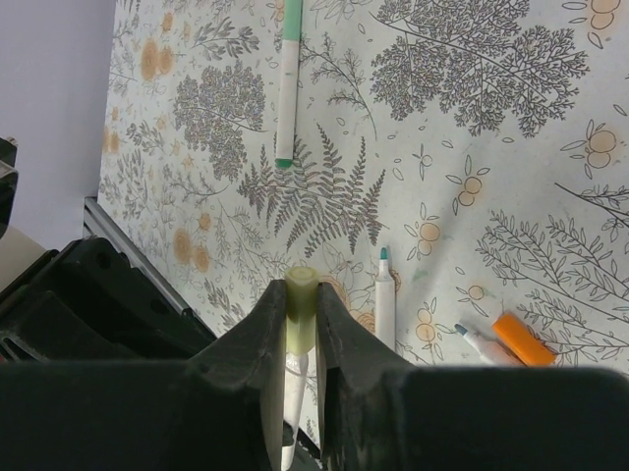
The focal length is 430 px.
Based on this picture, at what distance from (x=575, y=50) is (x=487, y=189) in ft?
0.24

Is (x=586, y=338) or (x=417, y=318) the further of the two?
(x=417, y=318)

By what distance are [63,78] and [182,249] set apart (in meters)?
0.33

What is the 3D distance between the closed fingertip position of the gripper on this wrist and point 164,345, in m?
0.08

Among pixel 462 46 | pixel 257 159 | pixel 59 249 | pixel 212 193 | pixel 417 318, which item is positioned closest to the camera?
pixel 462 46

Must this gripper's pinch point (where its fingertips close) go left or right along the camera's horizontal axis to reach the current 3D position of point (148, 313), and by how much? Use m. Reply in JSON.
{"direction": "left", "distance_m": 0.071}

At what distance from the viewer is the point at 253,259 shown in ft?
1.22

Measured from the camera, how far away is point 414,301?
0.26 m

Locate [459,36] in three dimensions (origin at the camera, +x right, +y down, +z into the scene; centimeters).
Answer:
(7.8, -10.7, 23.2)

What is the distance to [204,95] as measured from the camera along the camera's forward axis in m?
0.41

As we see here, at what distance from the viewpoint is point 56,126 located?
0.60m

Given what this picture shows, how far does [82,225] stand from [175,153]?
1.100 ft

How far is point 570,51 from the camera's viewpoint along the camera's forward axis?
196 mm

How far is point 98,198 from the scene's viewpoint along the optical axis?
630mm

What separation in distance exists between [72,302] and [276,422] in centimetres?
12.4

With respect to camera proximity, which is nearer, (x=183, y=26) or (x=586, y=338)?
(x=586, y=338)

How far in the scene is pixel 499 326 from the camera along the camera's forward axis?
0.718 ft

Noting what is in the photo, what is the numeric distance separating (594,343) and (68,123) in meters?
0.67

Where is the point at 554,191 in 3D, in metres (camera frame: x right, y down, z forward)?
(0.114, -0.021, 0.204)

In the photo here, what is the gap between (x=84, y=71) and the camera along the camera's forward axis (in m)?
0.59

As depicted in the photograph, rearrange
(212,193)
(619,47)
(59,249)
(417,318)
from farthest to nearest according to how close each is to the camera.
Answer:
1. (59,249)
2. (212,193)
3. (417,318)
4. (619,47)

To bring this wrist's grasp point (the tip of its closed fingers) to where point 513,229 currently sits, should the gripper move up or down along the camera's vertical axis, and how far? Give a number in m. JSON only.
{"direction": "up", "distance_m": 0.022}

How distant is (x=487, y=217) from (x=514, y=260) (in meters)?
0.03

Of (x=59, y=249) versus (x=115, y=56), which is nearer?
(x=115, y=56)

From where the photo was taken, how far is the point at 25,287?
0.541 feet

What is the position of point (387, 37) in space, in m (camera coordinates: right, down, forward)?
(0.045, -0.121, 0.263)

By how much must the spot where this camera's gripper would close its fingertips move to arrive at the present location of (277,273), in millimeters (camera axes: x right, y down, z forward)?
(-26, 12, 201)
